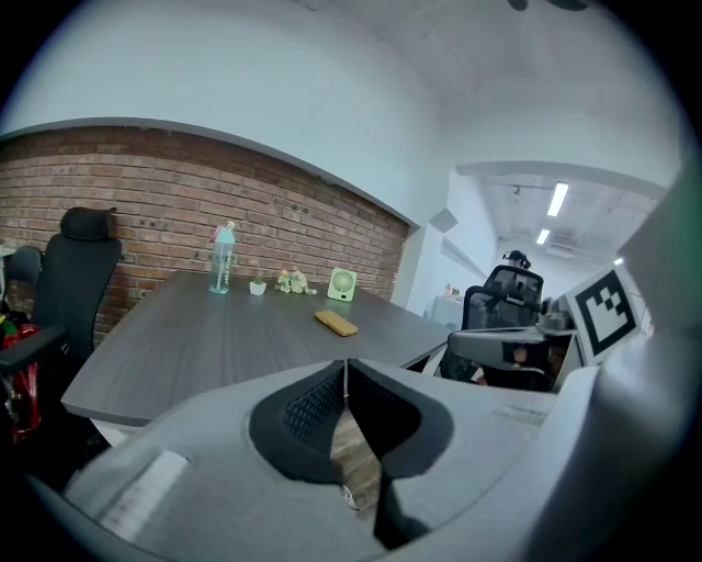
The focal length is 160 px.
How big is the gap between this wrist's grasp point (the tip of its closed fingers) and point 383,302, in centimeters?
97.2

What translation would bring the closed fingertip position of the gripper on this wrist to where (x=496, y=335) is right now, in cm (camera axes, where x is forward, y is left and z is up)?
(1.1, -13.1, 0.0)

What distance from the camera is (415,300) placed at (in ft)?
5.25

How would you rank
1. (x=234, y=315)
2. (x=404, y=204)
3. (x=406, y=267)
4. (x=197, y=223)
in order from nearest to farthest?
(x=234, y=315)
(x=197, y=223)
(x=404, y=204)
(x=406, y=267)

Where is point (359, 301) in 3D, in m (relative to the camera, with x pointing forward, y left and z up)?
(0.934, -0.057, -0.127)

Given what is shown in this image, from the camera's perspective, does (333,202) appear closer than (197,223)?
No

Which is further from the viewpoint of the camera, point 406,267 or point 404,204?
point 406,267

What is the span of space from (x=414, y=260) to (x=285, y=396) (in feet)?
5.31

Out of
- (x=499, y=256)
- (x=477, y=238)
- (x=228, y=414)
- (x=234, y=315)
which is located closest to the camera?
(x=228, y=414)

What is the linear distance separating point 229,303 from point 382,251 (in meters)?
1.23

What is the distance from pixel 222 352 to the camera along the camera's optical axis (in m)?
0.28

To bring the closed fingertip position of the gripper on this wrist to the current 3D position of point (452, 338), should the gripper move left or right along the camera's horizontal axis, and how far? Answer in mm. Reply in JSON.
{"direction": "right", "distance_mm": 106}

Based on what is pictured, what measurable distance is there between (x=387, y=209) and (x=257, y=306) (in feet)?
3.75

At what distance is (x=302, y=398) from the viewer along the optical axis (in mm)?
63

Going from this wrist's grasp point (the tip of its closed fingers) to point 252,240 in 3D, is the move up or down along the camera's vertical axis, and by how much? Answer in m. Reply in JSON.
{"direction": "up", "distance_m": 0.263}

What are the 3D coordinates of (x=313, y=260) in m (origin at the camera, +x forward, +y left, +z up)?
(1.076, 0.238, 0.121)

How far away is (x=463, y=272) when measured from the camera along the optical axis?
2.92 metres

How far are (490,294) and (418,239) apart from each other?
90.0cm

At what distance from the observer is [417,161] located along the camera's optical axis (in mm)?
1236

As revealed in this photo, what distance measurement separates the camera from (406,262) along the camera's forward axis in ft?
5.22

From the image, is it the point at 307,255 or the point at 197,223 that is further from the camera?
the point at 307,255

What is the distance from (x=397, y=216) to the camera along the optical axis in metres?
1.36

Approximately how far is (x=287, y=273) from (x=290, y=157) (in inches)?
24.10

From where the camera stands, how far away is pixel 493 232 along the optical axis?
3.79m

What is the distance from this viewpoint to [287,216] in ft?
2.97

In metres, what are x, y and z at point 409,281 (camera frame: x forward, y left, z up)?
(1.551, -0.587, -0.025)

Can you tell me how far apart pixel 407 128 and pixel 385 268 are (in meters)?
1.27
